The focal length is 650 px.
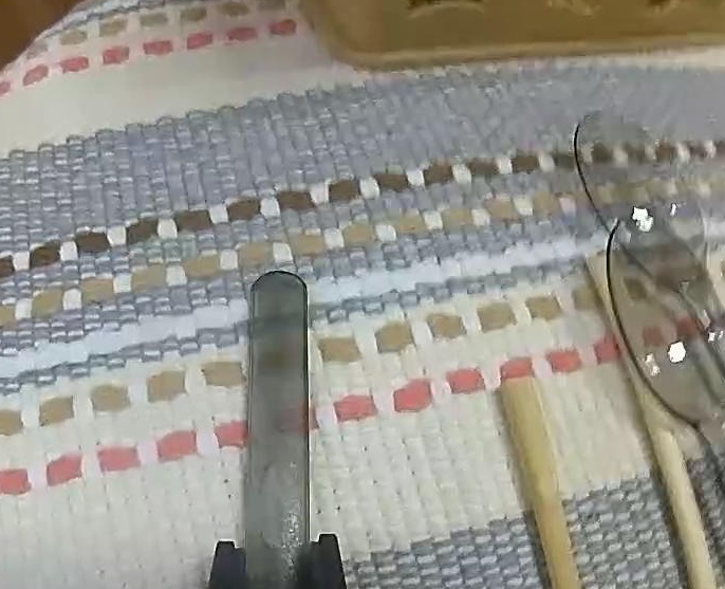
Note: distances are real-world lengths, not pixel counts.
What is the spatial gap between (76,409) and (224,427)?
34mm

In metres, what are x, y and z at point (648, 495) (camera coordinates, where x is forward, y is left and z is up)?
(0.136, -0.068, -0.044)

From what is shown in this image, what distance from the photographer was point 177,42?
0.19 m

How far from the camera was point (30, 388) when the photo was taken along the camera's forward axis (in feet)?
0.44

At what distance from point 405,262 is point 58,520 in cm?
9.9

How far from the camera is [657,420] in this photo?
143 millimetres

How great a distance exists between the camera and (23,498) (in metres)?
0.12

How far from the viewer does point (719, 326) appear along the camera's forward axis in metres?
0.16

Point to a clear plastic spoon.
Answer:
(278, 421)

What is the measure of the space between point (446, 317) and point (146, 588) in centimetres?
9.0

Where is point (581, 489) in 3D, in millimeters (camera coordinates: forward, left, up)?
(135, -50, -42)

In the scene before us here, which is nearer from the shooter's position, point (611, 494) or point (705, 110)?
point (611, 494)

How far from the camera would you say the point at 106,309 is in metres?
0.14

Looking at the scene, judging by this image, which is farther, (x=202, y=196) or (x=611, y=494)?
(x=202, y=196)

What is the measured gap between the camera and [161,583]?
118mm

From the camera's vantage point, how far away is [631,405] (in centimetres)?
14.6

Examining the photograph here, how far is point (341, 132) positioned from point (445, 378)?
0.07 m

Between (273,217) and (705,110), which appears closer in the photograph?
(273,217)
